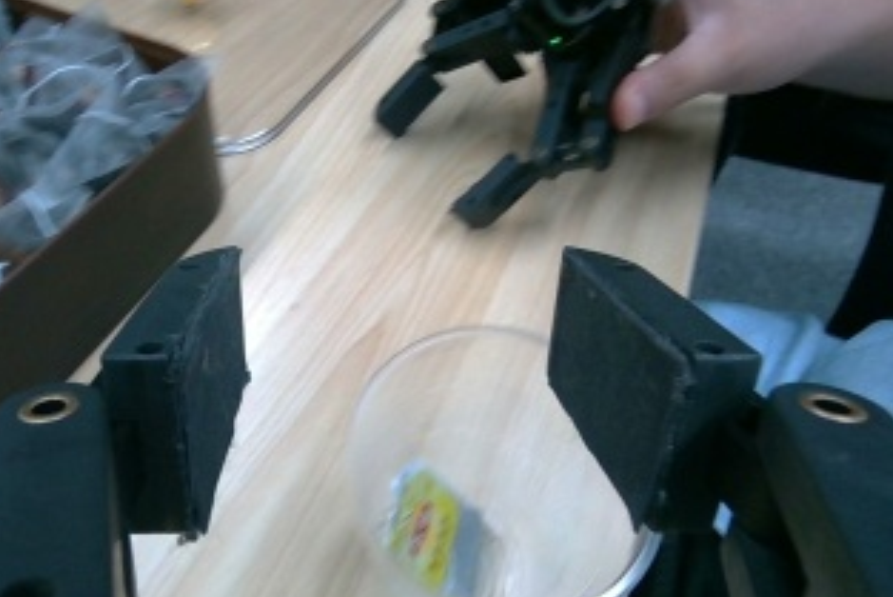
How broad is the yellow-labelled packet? roughly 3.4 cm
